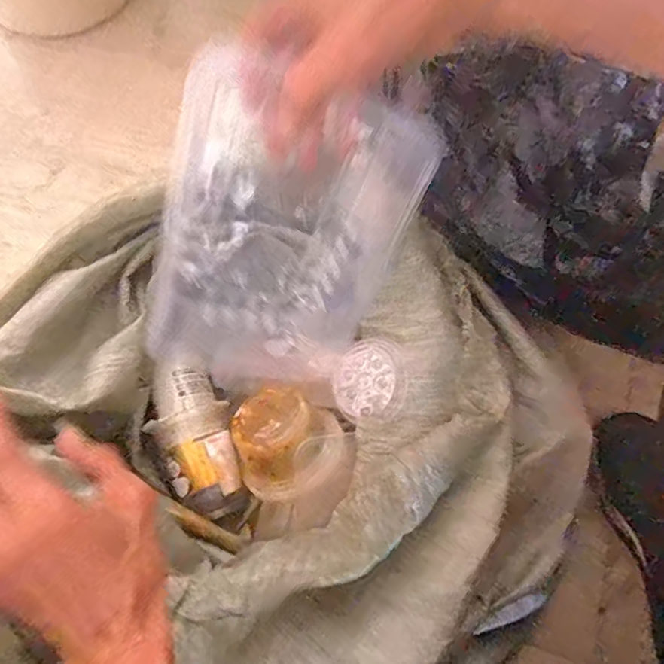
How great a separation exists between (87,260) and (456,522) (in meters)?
0.410

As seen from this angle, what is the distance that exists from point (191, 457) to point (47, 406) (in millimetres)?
144

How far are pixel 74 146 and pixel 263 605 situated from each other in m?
0.665

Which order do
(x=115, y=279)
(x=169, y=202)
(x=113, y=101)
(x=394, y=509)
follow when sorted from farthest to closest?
(x=113, y=101) > (x=115, y=279) > (x=394, y=509) > (x=169, y=202)

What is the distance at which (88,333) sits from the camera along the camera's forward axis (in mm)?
494

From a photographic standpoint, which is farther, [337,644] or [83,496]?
[337,644]

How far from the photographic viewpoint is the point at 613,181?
1.347ft

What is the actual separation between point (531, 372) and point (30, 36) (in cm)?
85.8

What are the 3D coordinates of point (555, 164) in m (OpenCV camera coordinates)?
(0.186, -0.139, 0.433)

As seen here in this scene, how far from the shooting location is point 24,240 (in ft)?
2.275

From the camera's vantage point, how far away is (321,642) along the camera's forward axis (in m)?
0.420

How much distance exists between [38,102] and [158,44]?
19.6 cm

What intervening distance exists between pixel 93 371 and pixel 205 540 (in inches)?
7.44

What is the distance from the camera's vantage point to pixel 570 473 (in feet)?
1.616

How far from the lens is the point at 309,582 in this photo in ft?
1.345

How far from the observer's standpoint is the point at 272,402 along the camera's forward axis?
0.514 m

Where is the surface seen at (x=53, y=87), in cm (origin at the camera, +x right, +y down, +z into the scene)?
(-41.2, -36.2, 77.0)

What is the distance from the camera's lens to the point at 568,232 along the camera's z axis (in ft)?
1.472

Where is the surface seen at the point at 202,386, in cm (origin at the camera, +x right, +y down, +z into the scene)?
(-13.9, 5.8, 55.6)

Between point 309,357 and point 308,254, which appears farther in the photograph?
point 309,357

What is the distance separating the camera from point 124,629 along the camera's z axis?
26.5 cm

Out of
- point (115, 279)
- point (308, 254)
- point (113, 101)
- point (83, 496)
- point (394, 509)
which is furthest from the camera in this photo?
point (113, 101)

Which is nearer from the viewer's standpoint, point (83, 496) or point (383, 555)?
point (83, 496)
